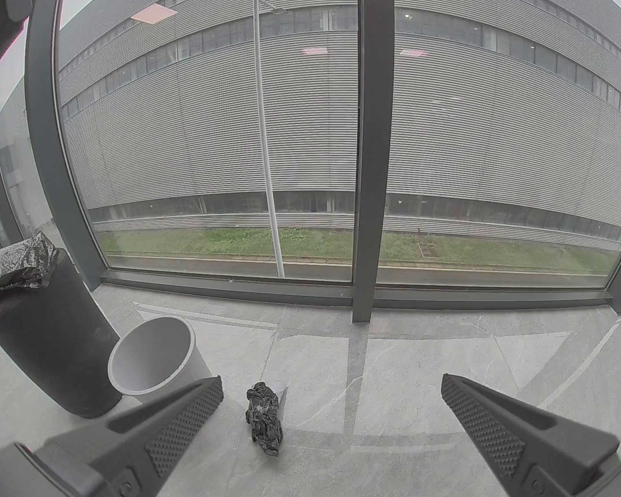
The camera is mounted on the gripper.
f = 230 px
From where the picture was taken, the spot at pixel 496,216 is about 67 cm away.
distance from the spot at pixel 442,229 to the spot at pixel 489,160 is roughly 28 cm
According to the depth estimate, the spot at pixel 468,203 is 67 cm from the camera.
